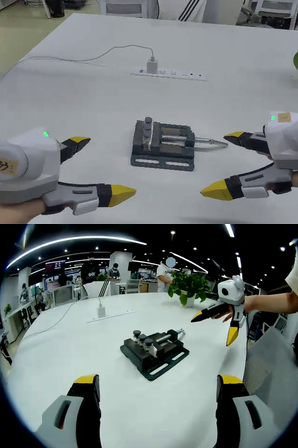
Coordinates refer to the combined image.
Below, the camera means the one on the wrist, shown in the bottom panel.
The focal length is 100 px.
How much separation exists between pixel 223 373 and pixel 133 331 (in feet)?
0.844

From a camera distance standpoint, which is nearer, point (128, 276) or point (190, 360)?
point (190, 360)

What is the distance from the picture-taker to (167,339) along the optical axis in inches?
11.24

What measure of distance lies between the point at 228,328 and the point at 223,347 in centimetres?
25.1

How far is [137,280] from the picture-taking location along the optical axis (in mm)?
2994

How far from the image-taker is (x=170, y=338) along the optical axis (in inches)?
11.71

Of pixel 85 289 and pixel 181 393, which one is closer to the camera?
pixel 181 393

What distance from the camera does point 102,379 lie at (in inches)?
7.51

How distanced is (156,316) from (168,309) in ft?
0.574

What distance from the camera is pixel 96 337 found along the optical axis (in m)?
0.327

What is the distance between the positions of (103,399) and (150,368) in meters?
0.122

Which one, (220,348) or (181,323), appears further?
(181,323)

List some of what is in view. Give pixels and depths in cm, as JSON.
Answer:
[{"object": "plant", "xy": [189, 290], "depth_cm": 67.7}]

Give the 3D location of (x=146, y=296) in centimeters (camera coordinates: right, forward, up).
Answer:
(-2.6, 102.2, 40.6)

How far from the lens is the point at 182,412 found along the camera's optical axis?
0.140 meters

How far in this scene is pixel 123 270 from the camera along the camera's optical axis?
15.067 feet

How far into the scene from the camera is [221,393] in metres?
0.072

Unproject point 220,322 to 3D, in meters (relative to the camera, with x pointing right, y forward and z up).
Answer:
(0.452, 0.548, 0.085)
